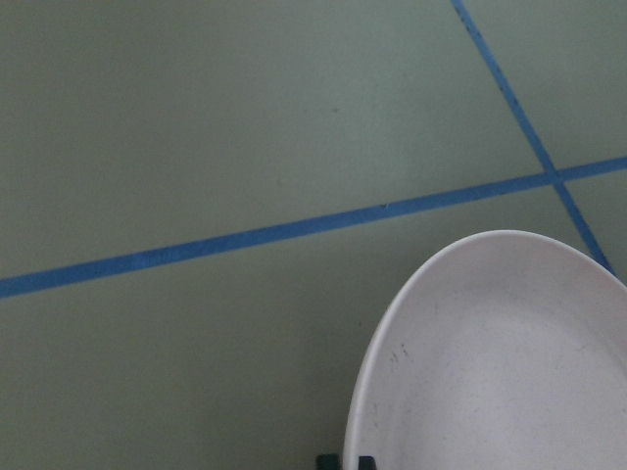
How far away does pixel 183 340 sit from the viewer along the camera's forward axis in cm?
22.9

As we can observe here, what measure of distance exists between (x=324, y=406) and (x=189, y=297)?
0.292ft

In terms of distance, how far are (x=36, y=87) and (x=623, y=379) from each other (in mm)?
375

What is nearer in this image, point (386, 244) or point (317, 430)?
point (317, 430)

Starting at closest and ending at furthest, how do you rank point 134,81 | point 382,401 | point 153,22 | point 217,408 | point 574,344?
point 382,401 → point 217,408 → point 574,344 → point 134,81 → point 153,22

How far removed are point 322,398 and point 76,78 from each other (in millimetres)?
240

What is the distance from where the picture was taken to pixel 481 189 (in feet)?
1.001

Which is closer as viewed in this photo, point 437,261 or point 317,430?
point 437,261

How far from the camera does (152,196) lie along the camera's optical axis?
0.258m

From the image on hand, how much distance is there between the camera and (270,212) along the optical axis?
26.8 cm

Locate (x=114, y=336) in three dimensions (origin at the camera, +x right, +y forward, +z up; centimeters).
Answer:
(-9.8, 22.4, -4.9)

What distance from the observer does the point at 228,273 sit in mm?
248

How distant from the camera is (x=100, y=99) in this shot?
0.279 metres

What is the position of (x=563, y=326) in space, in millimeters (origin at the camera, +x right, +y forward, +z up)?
(134, 243, -48)

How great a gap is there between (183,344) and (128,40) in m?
0.207

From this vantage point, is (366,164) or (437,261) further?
(366,164)

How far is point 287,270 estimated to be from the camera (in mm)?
255

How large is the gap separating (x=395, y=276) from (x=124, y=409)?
15.7 cm

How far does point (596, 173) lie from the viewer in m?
0.332

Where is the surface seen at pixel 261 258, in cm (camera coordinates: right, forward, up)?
(-3.0, 25.5, -1.2)

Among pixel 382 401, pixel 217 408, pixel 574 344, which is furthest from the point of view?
pixel 574 344

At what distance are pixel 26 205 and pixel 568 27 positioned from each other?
1.453 feet

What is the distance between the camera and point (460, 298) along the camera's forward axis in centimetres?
22.0
